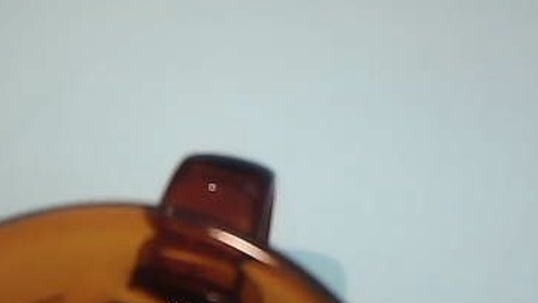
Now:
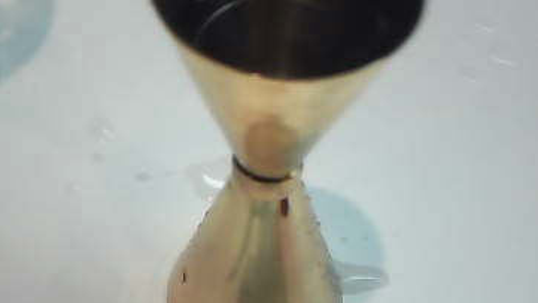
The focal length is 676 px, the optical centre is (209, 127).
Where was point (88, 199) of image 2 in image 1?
out of view
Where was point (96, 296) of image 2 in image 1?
out of view
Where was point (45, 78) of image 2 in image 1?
out of view
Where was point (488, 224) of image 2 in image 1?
out of view
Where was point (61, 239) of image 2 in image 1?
out of view
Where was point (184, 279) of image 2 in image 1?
out of view
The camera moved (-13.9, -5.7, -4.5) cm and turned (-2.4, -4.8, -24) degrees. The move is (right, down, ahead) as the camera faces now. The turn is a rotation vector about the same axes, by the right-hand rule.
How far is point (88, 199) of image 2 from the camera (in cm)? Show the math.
Same point in image 1: out of view, so can't triangulate
Estimated depth ≈ 22.6 cm
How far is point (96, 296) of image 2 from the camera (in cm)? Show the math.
Same point in image 1: out of view, so can't triangulate
Estimated depth ≈ 20.5 cm
